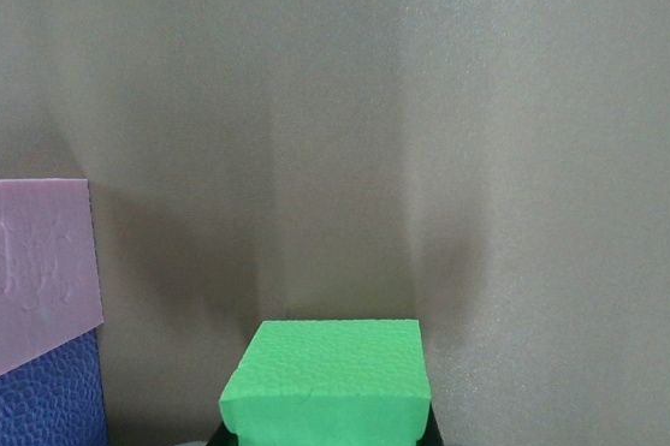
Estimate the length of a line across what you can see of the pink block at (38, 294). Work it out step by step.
Physical span ≈ 6.0 cm
Edge pixels: (38, 179), (38, 356)
Apparent span = 356 - 179 = 177 px
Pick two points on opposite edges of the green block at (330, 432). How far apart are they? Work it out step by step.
Physical span ≈ 5.2 cm
Edge pixels: (236, 432), (422, 432)
Apparent span = 422 - 236 = 186 px
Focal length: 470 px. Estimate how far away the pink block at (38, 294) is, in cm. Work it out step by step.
Distance = focal length * physical span / apparent span = 470 * 6.0 / 177 = 15.9 cm
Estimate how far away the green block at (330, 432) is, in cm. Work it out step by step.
Distance = focal length * physical span / apparent span = 470 * 5.2 / 186 = 13.1 cm
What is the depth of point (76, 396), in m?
0.183
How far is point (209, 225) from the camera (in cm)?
18.2
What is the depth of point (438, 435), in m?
0.133
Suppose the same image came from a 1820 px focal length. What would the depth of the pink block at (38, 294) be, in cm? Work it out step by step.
Distance = focal length * physical span / apparent span = 1820 * 6.0 / 177 = 61.7 cm
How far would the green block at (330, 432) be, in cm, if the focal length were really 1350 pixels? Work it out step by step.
Distance = focal length * physical span / apparent span = 1350 * 5.2 / 186 = 37.7 cm
